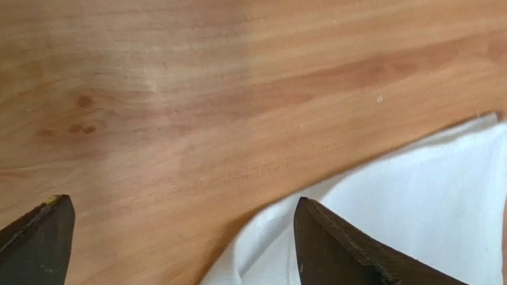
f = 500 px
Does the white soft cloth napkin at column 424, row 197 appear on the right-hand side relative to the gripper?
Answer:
yes
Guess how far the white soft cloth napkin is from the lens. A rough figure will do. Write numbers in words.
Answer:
twenty-eight centimetres
